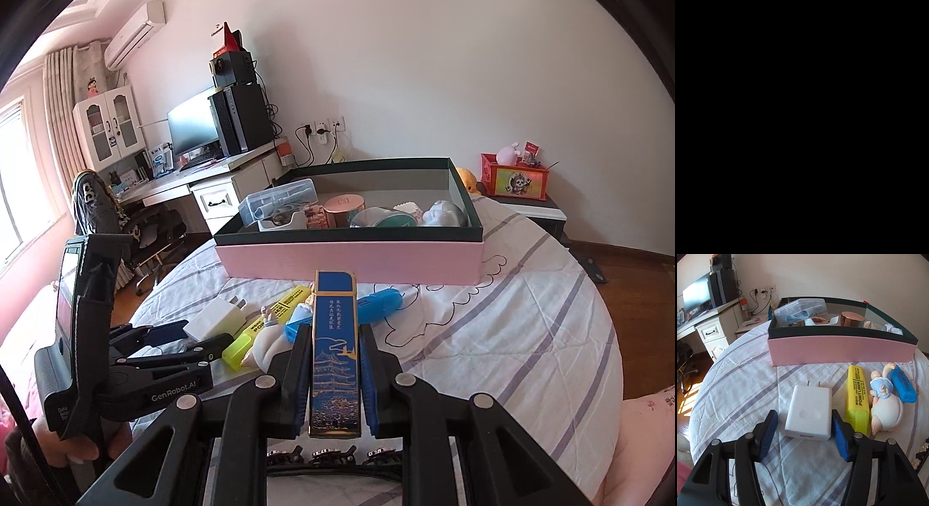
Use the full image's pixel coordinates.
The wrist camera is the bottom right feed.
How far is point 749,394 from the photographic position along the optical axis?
135mm

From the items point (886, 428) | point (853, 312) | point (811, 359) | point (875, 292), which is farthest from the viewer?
point (875, 292)

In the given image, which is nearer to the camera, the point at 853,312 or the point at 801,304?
the point at 801,304

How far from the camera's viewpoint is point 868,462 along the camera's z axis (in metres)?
0.048

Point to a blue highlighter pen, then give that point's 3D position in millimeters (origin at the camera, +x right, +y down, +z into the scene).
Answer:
(903, 385), at (113, 6, 99)

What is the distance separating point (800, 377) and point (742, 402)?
8.0 cm

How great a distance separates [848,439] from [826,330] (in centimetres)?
12.3

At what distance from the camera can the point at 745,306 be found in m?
0.975

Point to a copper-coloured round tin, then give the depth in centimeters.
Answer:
[852,319], 17.1 centimeters

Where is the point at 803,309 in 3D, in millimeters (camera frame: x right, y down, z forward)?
(1, -101, 151)

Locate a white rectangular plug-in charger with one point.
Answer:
(810,409)

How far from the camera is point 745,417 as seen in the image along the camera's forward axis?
0.115 metres

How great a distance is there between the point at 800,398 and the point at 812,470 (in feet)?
0.224

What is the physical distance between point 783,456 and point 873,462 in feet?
0.286

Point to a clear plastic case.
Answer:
(801, 311)

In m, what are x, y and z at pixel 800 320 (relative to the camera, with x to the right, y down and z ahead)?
(-0.003, -0.087, 0.160)

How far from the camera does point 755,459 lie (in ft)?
0.198

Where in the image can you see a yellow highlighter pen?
(858, 397)

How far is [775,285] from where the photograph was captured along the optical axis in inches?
36.87

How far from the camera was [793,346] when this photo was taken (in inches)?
5.89

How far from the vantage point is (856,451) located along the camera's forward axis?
62 mm

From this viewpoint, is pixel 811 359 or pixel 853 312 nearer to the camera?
pixel 811 359
